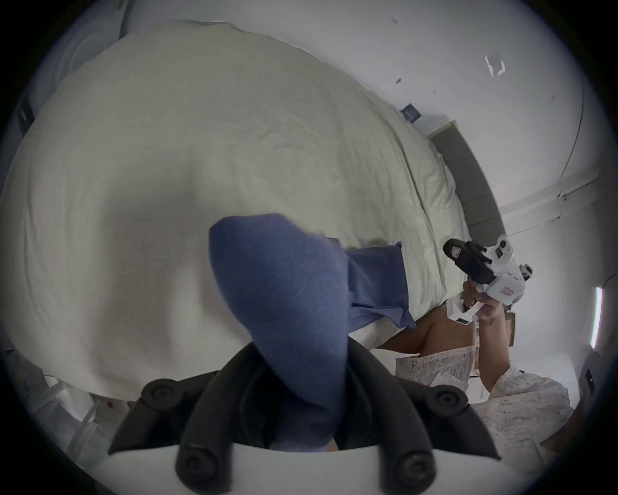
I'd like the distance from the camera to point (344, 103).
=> Estimated at 450 mm.
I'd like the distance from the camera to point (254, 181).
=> Estimated at 237 mm.
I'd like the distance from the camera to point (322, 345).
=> Estimated at 68 mm.
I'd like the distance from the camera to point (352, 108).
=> Estimated at 466 mm.
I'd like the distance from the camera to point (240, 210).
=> Estimated at 219 mm.
